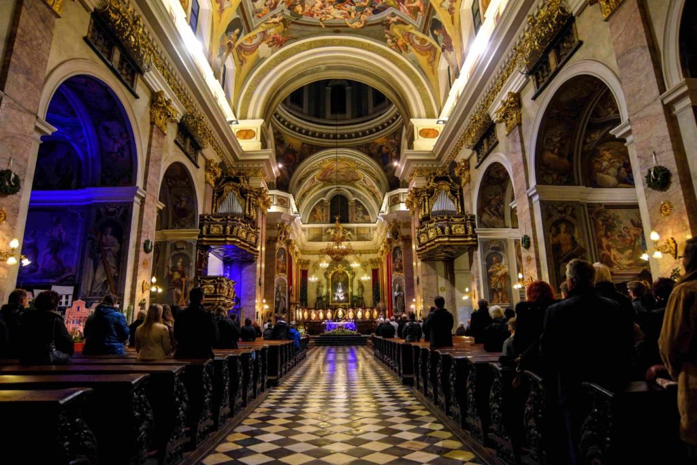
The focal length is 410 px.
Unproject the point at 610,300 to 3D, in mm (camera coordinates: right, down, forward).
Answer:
(1474, 382, 2283)

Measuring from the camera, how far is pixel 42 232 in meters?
8.55

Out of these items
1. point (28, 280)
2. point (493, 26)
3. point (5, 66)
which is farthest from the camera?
point (493, 26)

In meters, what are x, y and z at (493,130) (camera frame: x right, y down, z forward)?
(3.96, -2.79, 11.09)

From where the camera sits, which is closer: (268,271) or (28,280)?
(28,280)

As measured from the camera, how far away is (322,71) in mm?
18703

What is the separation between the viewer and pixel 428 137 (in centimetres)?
1675

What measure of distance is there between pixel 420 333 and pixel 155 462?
734cm

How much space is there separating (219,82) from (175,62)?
13.6 ft

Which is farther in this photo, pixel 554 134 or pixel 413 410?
pixel 554 134

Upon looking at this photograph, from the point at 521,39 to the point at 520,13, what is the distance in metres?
0.52

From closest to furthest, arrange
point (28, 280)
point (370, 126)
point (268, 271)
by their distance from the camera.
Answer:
point (28, 280) → point (268, 271) → point (370, 126)

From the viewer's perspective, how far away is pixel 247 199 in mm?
14477

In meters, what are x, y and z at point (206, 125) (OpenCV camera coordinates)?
(-4.44, -3.34, 12.70)

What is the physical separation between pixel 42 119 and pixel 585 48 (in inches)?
334

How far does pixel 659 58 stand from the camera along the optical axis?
16.8 ft

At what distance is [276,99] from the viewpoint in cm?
1823

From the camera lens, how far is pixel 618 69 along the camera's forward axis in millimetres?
5844

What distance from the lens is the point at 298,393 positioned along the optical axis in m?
6.81

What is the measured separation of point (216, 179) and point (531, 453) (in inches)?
517

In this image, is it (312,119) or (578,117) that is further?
(312,119)

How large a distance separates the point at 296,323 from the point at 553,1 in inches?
939

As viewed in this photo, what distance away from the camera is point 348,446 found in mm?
3838
